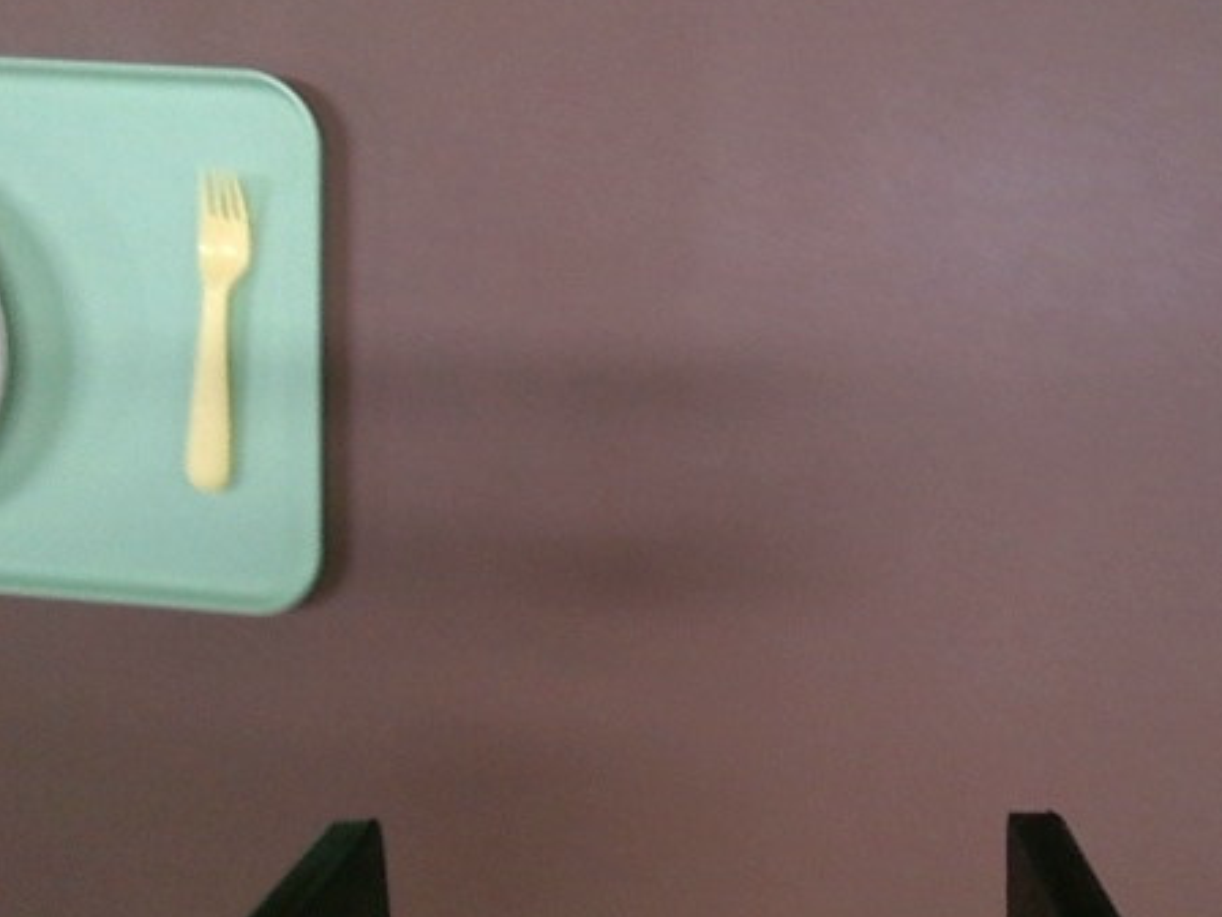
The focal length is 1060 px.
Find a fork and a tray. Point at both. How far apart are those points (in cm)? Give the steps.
Fork: pixel (219, 334), depth ≈ 51.6 cm
Tray: pixel (110, 563), depth ≈ 54.5 cm
Offset in the image plane ≈ 13.7 cm
Depth offset = 54.5 − 51.6 = 2.9 cm
Total distance = √(offset in the image plane² + depth offset²) = √(13.7² + 2.9²) = 14.0 cm
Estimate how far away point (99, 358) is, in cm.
52.6
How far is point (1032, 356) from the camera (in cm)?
49.4
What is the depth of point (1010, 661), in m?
0.519
